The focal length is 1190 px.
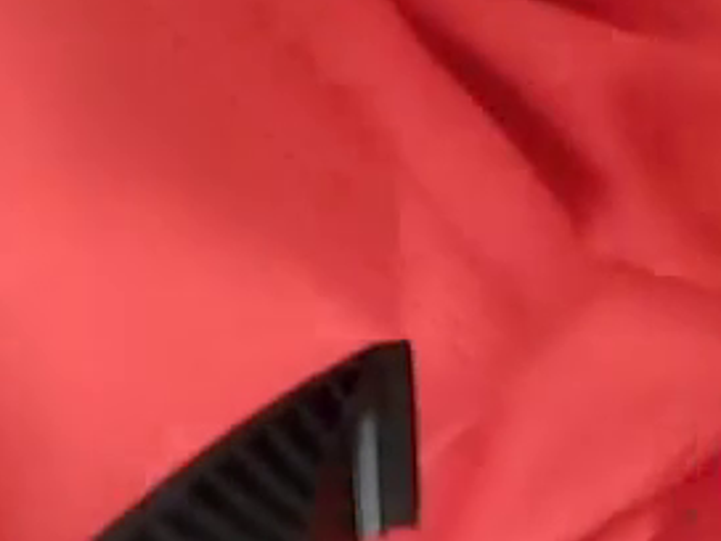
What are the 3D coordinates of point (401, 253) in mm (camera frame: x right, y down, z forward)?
(6, -2, 165)

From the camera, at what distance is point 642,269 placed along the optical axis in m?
0.16

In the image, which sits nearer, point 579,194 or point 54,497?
point 579,194

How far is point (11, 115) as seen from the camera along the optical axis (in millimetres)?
161

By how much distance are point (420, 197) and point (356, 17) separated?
0.085ft

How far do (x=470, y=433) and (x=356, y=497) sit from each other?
54 mm

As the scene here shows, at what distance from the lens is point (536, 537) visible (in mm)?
179

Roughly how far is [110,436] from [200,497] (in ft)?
0.25

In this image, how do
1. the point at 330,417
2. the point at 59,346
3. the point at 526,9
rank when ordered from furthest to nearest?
the point at 59,346 → the point at 526,9 → the point at 330,417

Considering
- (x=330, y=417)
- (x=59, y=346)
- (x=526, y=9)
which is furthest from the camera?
(x=59, y=346)

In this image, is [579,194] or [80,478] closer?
[579,194]

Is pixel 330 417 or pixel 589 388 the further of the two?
pixel 589 388

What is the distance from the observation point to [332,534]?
0.372 ft

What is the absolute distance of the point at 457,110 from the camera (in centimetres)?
15.9

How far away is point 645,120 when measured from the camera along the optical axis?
0.16 m

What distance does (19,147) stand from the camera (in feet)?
0.54

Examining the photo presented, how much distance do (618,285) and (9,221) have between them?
0.08 meters

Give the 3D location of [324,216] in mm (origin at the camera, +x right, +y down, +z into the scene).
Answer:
(-5, -7, 163)

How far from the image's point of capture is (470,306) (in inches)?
6.54

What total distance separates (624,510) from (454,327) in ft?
0.13

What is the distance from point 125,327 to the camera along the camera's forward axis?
173mm

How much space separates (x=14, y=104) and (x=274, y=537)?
81 millimetres

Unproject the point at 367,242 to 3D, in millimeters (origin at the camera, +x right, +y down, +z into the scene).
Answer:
(1, -4, 165)
